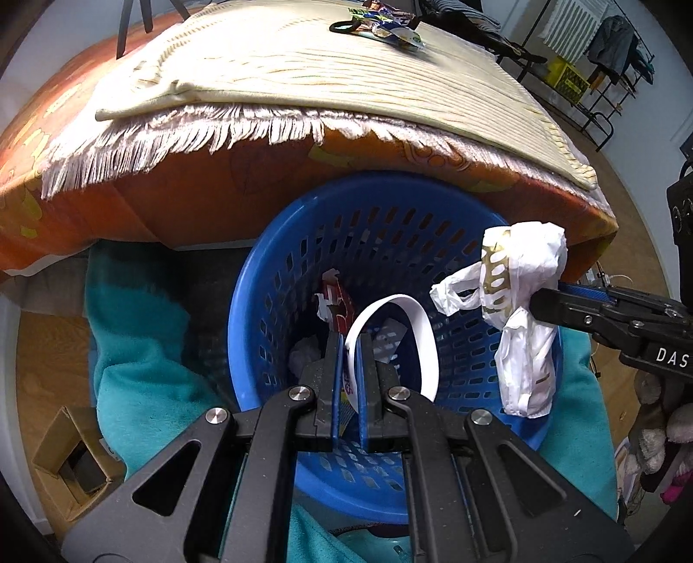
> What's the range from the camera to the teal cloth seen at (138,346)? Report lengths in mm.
Roughly 171 millimeters
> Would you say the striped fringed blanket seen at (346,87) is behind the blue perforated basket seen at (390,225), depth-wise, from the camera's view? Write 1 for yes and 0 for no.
0
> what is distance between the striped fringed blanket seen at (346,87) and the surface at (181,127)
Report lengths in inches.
Roughly 4.2 inches
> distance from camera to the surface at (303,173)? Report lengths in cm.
Roughly 15.4 centimeters
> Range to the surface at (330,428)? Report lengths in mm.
Roughly 66 millimeters
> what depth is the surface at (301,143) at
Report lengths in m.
Roughly 0.123 meters
